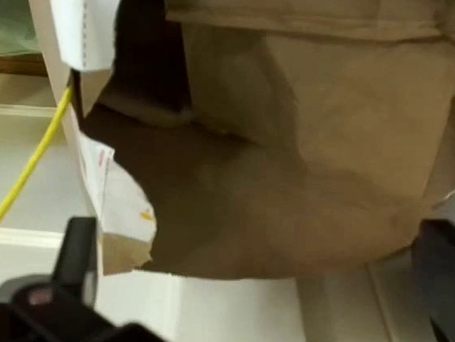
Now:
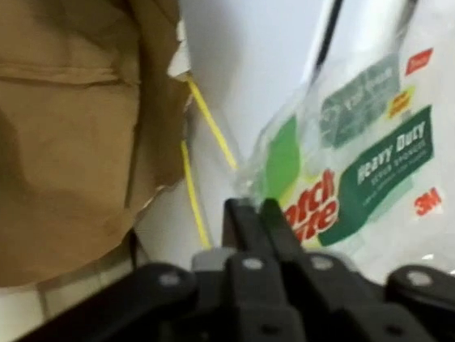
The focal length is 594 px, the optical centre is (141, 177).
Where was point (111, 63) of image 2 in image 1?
[433, 14]
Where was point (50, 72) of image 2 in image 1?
[349, 26]
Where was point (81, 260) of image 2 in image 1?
[358, 258]
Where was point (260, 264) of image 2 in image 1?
on the gripper
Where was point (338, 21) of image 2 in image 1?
out of view
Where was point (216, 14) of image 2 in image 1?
out of view
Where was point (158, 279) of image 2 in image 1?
on the gripper
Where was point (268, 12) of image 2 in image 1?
out of view
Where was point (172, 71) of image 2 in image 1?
out of view
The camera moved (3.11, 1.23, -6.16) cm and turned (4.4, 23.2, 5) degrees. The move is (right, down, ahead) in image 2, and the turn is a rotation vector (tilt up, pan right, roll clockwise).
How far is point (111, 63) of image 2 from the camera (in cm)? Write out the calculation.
In image 1: (433, 14)
Lens distortion: small
Without the rotation = (433, 14) rotated by (-4.4, -23.2, -5) degrees = (158, 64)
Disparity in x = 158 - 111 = 47 px
Pixels from centre = 158 - 141 = 17 px
Depth = (focal length · move right - pixels from centre · move ahead) / disparity = (594 · 3.11 - 17 · (-6.16)) / 47 = (1847.34 - (-104.72)) / 47 = 1952.06 / 47 = 41.5 cm
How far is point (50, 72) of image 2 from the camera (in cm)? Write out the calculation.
In image 1: (349, 26)
Lens distortion: small
Without the rotation = (349, 26) rotated by (-4.4, -23.2, -5) degrees = (88, 74)
Disparity in x = 88 - 50 = 38 px
Pixels from centre = 88 - 141 = -53 px
Depth = (focal length · move right - pixels from centre · move ahead) / disparity = (594 · 3.11 - (-53) · (-6.16)) / 38 = (1847.34 - 326.48) / 38 = 1520.86 / 38 = 40.0 cm
